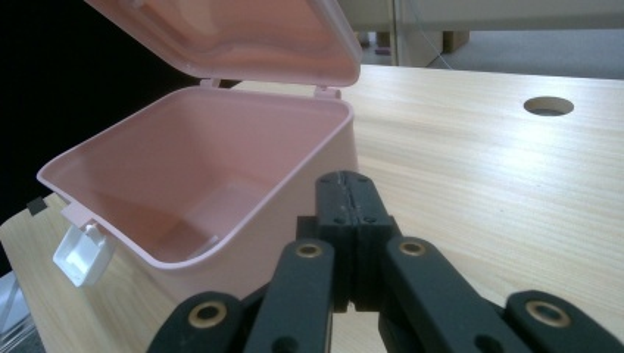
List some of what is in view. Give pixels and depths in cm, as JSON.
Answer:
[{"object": "bench", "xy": [477, 168], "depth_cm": 32.4}]

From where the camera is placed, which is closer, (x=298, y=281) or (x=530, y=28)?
(x=298, y=281)

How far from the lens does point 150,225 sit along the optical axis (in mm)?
339

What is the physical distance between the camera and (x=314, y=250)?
0.234 ft

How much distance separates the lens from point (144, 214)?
0.331m

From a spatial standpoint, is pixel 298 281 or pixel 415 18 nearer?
pixel 298 281

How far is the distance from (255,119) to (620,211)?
12.45 inches

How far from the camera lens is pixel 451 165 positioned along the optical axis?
335mm

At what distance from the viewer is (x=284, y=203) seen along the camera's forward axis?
178 millimetres

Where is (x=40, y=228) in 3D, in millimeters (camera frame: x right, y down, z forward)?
(-354, 68, 415)

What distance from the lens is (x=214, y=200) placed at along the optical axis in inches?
14.89

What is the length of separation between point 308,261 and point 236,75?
11.11 inches

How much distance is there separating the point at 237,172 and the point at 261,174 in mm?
38

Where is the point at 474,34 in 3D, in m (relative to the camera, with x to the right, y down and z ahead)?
(1.129, -0.983, 2.196)

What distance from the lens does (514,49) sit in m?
1.900

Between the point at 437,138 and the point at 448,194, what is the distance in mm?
96

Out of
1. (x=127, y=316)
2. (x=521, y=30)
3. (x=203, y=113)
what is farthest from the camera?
(x=521, y=30)

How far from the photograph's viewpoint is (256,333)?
4.9 cm
